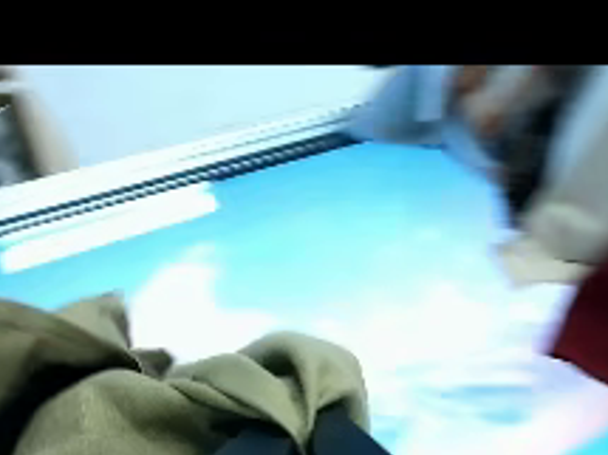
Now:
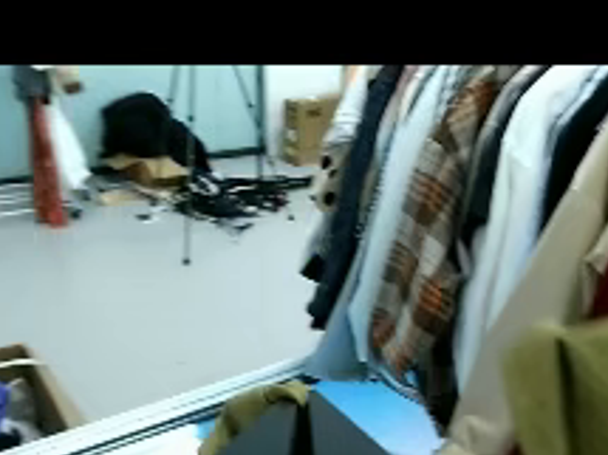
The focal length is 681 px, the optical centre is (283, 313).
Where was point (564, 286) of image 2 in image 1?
out of view
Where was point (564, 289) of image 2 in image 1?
out of view
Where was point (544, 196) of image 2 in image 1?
out of view
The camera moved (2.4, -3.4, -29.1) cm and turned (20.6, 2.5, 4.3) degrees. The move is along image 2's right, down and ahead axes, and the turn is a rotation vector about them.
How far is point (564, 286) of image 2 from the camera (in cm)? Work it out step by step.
In image 1: out of view, so can't triangulate
Estimated depth ≈ 82.1 cm
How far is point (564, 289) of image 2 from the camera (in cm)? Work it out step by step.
In image 1: out of view, so can't triangulate
Estimated depth ≈ 82.2 cm
